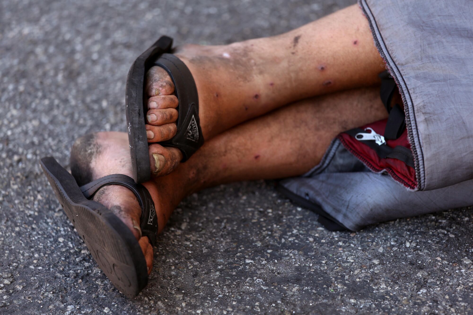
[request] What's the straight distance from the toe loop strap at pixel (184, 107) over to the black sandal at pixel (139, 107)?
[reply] 52 mm
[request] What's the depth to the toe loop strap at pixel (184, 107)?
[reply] 635 mm
